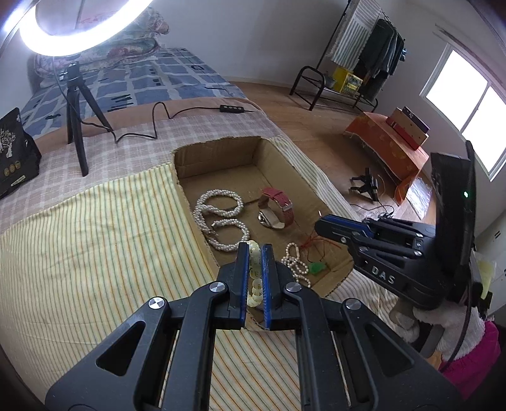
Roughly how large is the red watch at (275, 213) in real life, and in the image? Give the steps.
Physical size: about 6.1 cm
Opposite edges: (275, 188), (276, 229)
Apparent size = sqrt((276 - 275)^2 + (229 - 188)^2) = 41 px
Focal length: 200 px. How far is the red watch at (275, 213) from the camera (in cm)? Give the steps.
Depth = focal length * physical size / apparent size = 200 * 6.1 / 41 = 29.8 cm
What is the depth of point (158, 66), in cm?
67.2
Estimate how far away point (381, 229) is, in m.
0.17
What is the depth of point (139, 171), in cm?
28.8
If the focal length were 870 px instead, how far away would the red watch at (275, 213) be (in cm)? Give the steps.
Depth = focal length * physical size / apparent size = 870 * 6.1 / 41 = 129.4 cm
